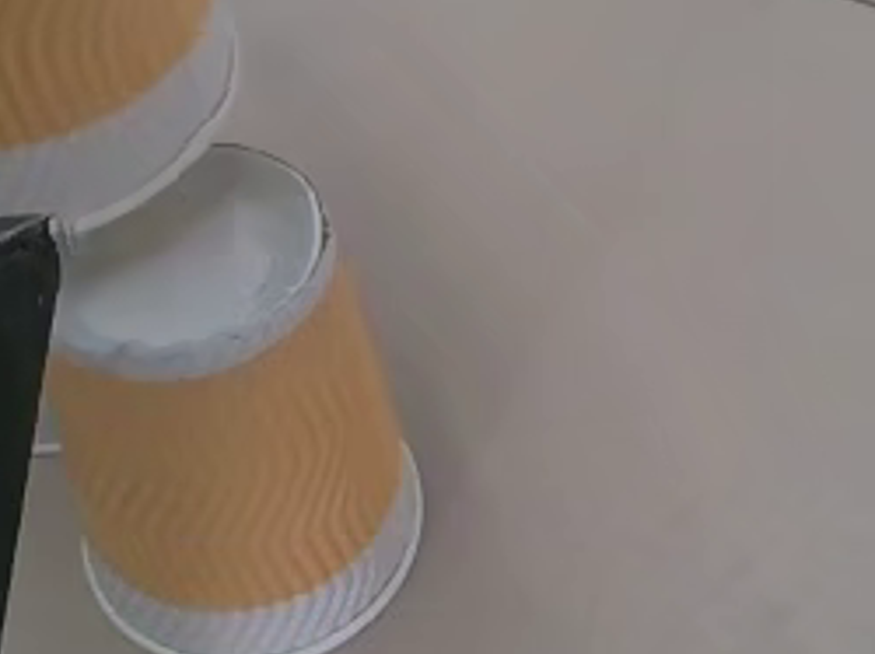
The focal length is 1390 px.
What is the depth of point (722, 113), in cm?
36.4
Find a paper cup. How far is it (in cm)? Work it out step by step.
Pixel: (243, 477)
Edges: (68, 469), (380, 365)
Span in pixels = √((380 − 68)² + (469 − 365)²) = 329 px
True span ≈ 5.7 cm
Distance from the camera = focal length × true span ÷ span in pixels = 1390 × 5.7 ÷ 329 = 24.1 cm
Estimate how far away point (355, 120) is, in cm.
37.4
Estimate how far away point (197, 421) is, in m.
0.221
